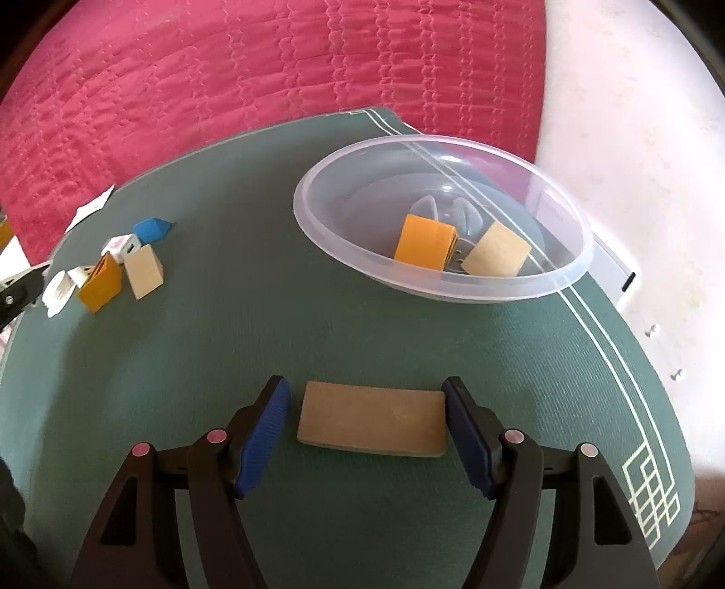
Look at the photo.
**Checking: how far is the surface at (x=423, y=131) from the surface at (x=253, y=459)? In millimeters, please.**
689 millimeters.

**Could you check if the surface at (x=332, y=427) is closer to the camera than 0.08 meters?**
Nope.

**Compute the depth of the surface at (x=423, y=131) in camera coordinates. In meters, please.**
0.555 meters.

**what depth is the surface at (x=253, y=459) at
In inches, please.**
2.7 inches.

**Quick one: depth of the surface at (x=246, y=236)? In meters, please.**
0.212 meters.

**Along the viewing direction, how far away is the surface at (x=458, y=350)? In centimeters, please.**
13.6 centimeters.

